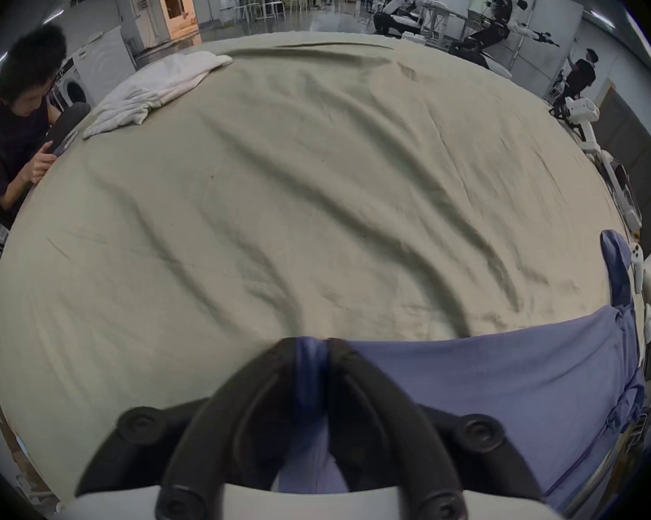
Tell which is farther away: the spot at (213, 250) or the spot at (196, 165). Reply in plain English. Ranking the spot at (213, 250) and the spot at (196, 165) by depth, the farther comes out as the spot at (196, 165).
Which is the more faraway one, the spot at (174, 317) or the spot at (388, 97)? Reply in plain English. Between the spot at (174, 317) and the spot at (388, 97), the greater distance from the camera belongs to the spot at (388, 97).
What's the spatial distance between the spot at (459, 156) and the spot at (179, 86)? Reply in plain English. The spot at (459, 156) and the spot at (179, 86) are 40cm apart.
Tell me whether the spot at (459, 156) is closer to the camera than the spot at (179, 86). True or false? true
